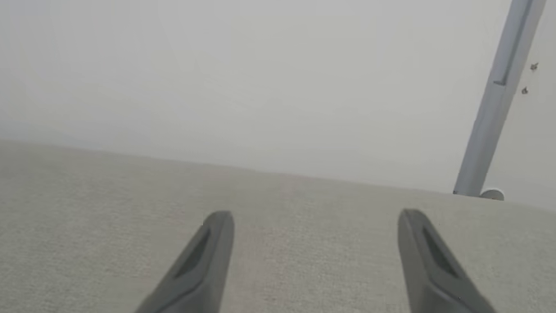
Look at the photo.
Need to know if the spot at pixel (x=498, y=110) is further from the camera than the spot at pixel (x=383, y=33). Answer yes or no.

Yes

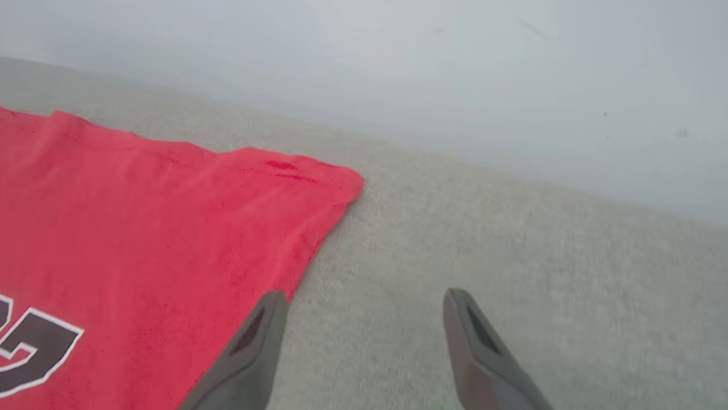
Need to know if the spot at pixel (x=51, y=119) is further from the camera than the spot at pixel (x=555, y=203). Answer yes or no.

Yes

